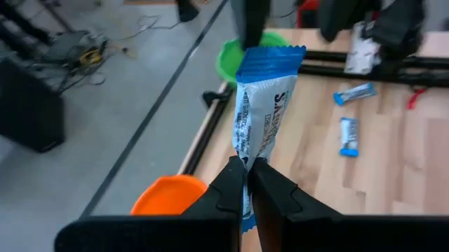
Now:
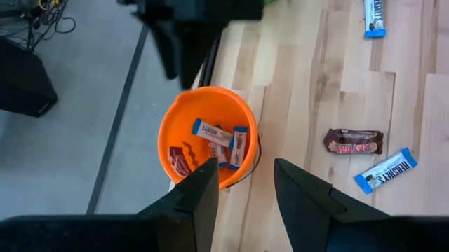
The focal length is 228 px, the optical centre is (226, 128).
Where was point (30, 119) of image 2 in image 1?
[32, 154]
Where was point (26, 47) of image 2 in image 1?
[56, 90]
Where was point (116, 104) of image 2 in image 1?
[116, 156]
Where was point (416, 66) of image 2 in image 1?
[384, 191]
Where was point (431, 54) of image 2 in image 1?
[398, 183]
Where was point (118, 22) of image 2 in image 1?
[142, 85]
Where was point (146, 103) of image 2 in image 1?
[145, 162]
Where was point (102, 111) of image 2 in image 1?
[101, 160]
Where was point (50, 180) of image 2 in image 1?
[23, 222]
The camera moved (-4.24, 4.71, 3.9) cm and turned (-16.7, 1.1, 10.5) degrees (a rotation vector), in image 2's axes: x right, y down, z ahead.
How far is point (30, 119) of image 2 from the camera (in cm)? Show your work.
Match in image 1: (32, 154)
Lens distortion: small
Without the rotation = (32, 154) rotated by (16.7, -1.1, -10.5) degrees = (29, 123)
Shift in y = 123 − 119 = 4 px, too small to triangulate
Depth ≈ 200.1 cm
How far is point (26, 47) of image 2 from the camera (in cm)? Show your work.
Match in image 1: (56, 90)
Lens distortion: small
Without the rotation = (56, 90) rotated by (16.7, -1.1, -10.5) degrees = (25, 52)
Shift in y = 52 − 47 = 5 px, too small to triangulate
Depth ≈ 220.2 cm
